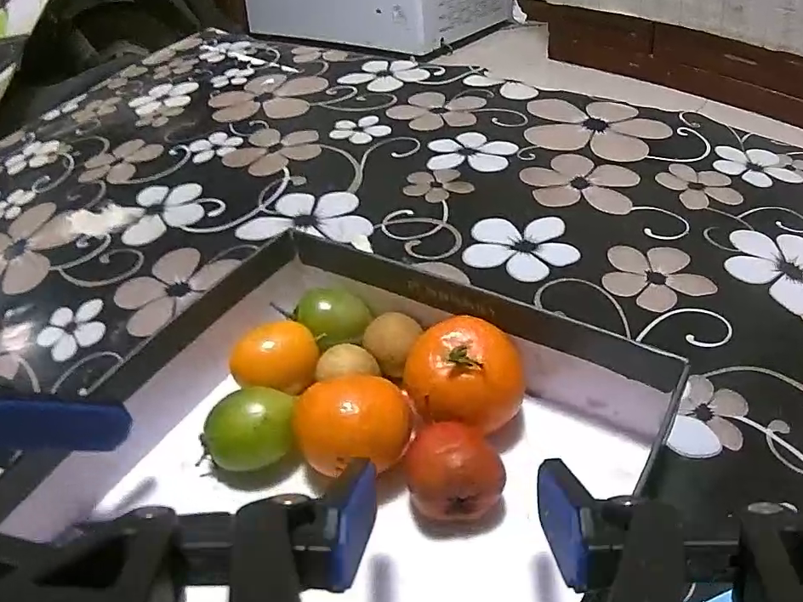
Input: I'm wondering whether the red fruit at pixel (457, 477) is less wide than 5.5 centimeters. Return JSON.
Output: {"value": true}
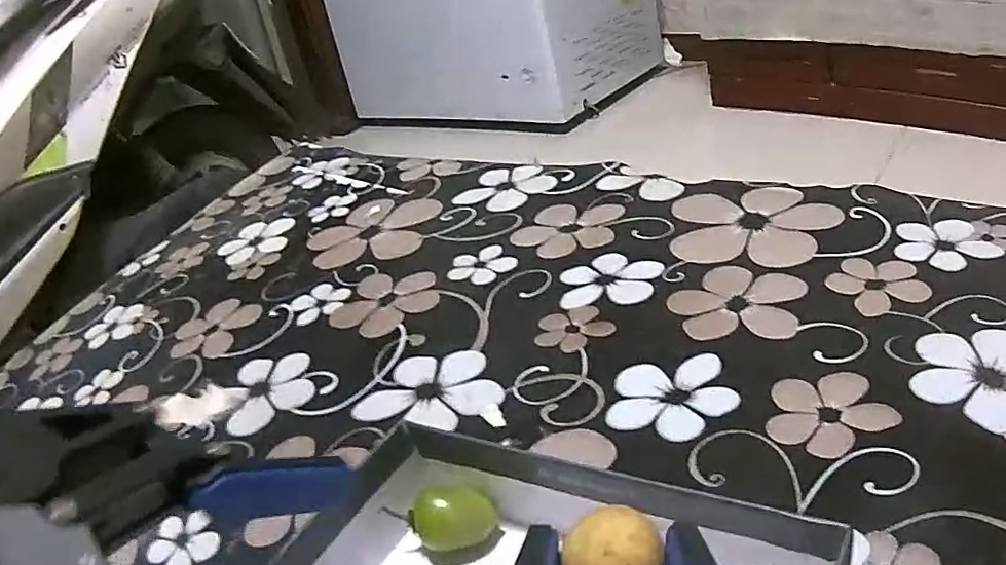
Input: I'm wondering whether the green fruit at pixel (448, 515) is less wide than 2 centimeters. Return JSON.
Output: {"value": false}
